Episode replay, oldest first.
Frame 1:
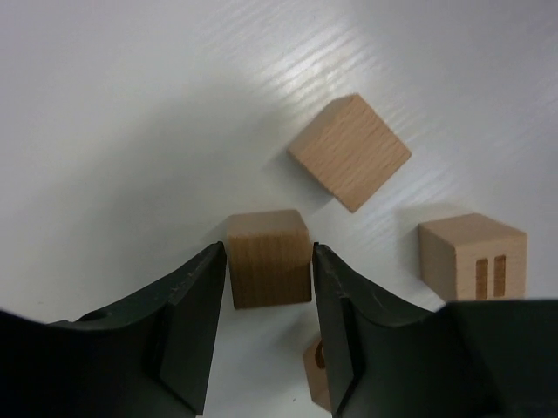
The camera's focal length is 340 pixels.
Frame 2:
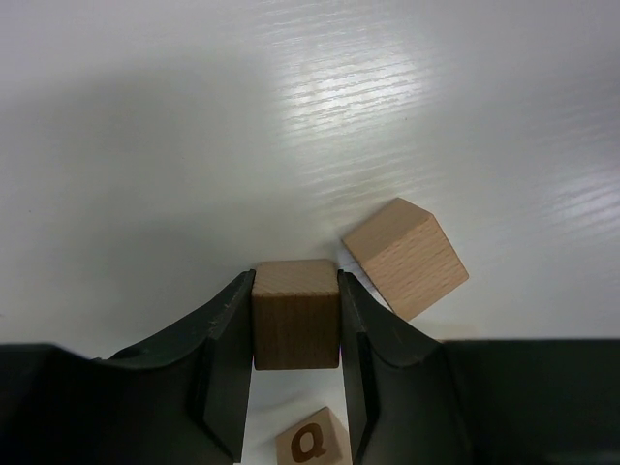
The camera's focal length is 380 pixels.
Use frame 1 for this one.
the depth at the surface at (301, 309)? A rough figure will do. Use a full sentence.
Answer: The estimated depth of the surface at (301, 309) from the camera is 16 centimeters.
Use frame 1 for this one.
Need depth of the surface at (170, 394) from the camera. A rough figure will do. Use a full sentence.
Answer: The z-distance from the camera to the surface at (170, 394) is 8 centimeters.
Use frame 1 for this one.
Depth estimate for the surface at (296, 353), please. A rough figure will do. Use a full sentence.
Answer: Seen from the camera, the surface at (296, 353) lies at a depth of 17 centimeters.
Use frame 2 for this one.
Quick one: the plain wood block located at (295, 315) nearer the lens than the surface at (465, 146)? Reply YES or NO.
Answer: YES.
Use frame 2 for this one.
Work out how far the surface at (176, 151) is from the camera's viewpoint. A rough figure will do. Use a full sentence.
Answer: The camera's distance to the surface at (176, 151) comes out to 13 centimeters.
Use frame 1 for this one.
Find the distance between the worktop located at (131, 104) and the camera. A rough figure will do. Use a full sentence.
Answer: From where the picture was taken, the worktop located at (131, 104) is about 13 centimeters away.
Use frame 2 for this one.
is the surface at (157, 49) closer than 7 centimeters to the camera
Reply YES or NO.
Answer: NO.
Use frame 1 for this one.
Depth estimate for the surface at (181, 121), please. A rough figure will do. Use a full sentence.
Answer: The camera is separated from the surface at (181, 121) by 14 centimeters.
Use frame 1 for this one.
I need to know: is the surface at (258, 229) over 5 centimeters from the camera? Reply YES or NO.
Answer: YES.
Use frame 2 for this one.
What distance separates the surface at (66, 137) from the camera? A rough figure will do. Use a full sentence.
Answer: The surface at (66, 137) lies at roughly 13 centimeters from the camera.
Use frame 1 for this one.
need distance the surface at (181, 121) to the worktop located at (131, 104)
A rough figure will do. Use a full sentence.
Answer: Measured point to point, the surface at (181, 121) and the worktop located at (131, 104) are 2 centimeters apart.
